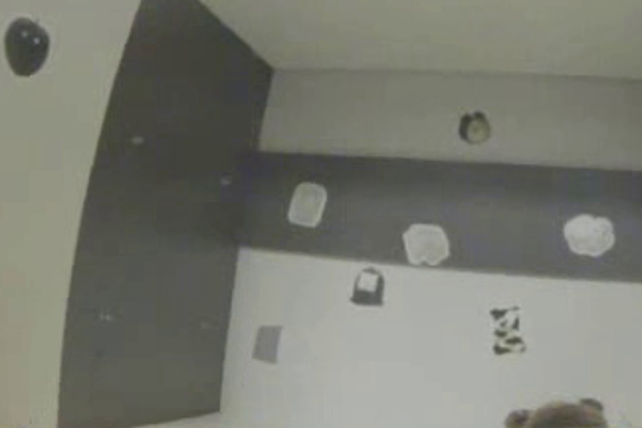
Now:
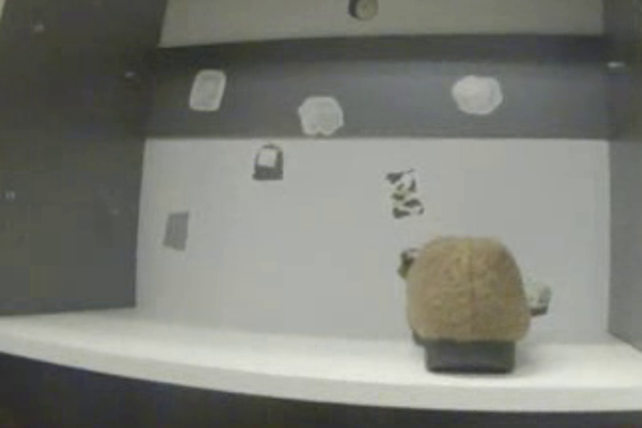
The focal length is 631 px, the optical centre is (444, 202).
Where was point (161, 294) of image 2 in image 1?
[247, 405]
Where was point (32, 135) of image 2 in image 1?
[126, 253]
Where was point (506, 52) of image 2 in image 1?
[621, 190]
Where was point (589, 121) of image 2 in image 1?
out of view
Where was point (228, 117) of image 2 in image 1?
[328, 236]
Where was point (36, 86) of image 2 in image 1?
[132, 201]
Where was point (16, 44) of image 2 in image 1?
[112, 158]
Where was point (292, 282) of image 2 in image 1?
[383, 407]
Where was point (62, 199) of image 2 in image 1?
[153, 314]
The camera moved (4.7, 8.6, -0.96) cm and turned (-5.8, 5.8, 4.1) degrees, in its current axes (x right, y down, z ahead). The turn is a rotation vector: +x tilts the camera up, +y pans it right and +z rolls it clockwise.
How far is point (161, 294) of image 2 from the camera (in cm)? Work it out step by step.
Match in image 1: (247, 405)
Lens distortion: too large to triangulate
Estimated depth ≈ 63.8 cm
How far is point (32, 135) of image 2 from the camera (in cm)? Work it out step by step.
Match in image 1: (126, 253)
Lens distortion: too large to triangulate
Estimated depth ≈ 45.8 cm
